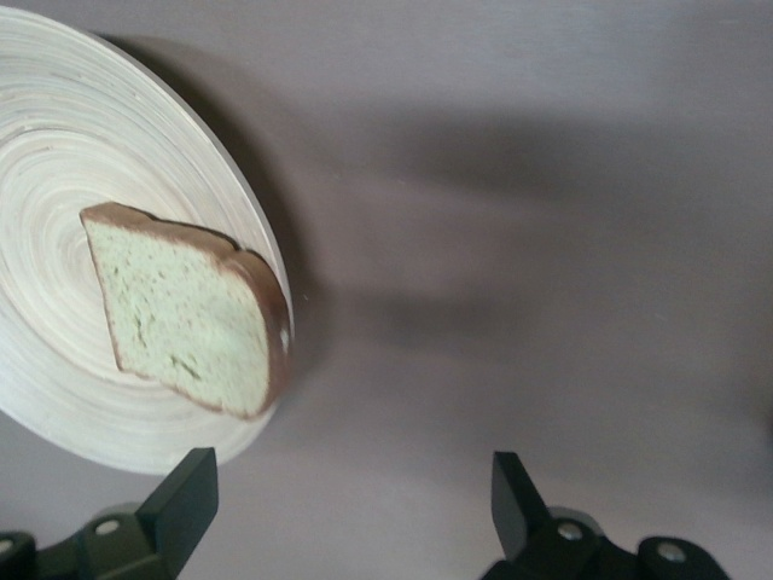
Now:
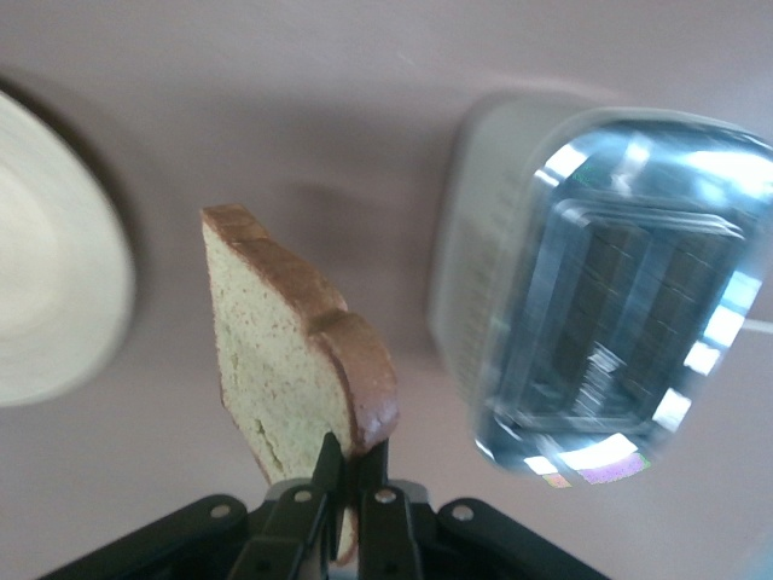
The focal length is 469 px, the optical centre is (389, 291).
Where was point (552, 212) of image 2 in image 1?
out of view
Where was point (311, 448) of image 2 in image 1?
moved
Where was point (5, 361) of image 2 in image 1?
[167, 428]
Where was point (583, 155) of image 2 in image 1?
out of view
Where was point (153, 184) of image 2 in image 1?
[356, 212]
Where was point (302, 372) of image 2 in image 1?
moved
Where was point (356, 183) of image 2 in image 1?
[695, 214]
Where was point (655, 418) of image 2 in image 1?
out of view
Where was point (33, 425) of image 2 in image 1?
hidden
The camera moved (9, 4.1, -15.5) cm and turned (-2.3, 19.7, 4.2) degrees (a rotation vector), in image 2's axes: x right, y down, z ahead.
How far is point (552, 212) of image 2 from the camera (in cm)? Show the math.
Match in image 1: out of view, so can't triangulate
Depth by eye ≈ 25.6 cm
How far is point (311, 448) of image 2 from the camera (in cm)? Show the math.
Match in image 1: it moved, so can't triangulate
Depth by eye ≈ 16.4 cm
